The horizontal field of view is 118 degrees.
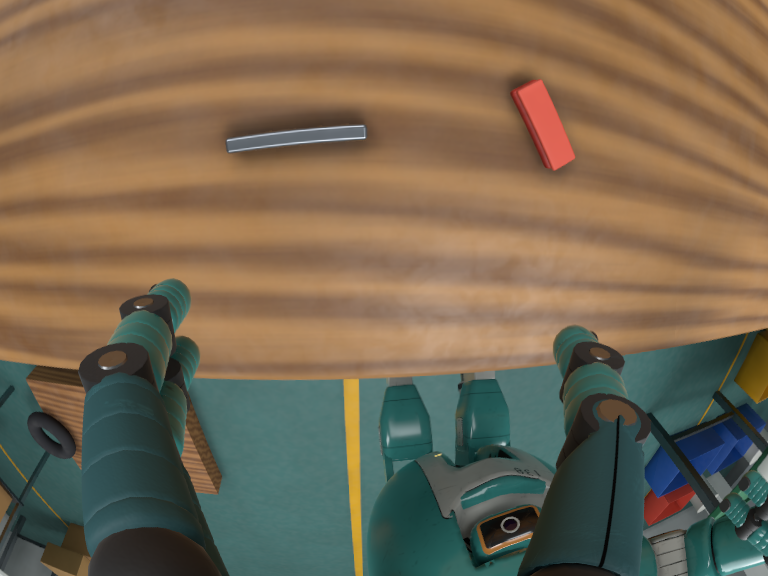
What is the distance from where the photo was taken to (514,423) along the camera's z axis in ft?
5.47

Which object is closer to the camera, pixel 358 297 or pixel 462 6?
pixel 462 6

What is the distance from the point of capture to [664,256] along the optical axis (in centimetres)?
32.7

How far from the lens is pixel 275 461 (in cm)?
162.1

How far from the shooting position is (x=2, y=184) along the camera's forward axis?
215 millimetres

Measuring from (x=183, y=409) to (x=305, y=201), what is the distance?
200mm

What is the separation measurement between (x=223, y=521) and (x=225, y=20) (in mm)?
2530

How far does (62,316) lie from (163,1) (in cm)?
31.3

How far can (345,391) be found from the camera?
56.93 inches

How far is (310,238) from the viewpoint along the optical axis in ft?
0.93

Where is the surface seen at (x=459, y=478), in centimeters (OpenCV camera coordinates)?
(11.3, 28.4, 49.9)

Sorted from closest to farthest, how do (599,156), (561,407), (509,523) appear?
(599,156)
(509,523)
(561,407)

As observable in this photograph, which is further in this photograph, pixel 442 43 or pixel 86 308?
pixel 86 308

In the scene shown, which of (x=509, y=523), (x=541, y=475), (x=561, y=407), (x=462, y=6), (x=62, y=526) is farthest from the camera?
(x=62, y=526)

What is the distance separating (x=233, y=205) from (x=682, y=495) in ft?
13.04

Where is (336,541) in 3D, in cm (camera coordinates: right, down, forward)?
(-31.5, 168.3, 206.5)

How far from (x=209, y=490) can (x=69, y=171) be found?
5.961ft

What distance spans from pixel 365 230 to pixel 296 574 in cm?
320.6

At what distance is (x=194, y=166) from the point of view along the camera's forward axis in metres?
0.25

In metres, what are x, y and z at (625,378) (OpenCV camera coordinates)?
(1.282, 0.480, 1.651)

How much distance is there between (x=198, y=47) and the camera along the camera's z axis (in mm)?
207

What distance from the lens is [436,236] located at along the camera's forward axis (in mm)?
293

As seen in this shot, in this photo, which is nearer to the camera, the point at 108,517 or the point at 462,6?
the point at 108,517
